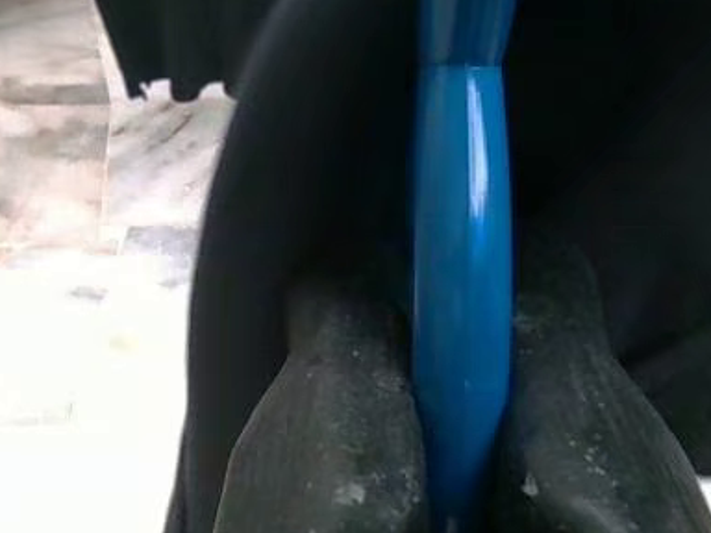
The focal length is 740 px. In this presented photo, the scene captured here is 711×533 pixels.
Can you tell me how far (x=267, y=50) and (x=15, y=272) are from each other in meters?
1.105

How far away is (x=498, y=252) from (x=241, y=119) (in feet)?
0.131

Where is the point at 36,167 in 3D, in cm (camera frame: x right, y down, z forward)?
(-52.0, -16.1, 122.3)

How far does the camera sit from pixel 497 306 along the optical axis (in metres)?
0.065

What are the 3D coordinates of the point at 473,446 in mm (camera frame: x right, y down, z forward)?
(10, 15, 65)

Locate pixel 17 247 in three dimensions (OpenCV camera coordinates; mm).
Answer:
(-498, -29, 1114)

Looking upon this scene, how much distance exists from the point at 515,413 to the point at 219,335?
4.9cm

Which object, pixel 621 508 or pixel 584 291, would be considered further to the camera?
pixel 584 291

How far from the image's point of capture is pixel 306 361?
0.228 ft

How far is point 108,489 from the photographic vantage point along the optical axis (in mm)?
881

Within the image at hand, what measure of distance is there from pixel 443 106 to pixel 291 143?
25mm

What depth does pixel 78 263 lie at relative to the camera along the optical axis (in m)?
1.090

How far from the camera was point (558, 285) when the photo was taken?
77mm

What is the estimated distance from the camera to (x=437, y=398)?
65 mm

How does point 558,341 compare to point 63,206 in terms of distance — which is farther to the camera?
point 63,206

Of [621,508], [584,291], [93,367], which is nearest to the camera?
[621,508]

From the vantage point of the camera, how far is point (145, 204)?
116.1 centimetres

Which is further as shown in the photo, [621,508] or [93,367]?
[93,367]

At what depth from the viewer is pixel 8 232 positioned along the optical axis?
3.711 feet

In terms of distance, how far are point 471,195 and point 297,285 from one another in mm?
31

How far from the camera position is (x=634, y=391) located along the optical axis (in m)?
0.064

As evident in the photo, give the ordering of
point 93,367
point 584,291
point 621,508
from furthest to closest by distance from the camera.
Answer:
point 93,367 > point 584,291 > point 621,508
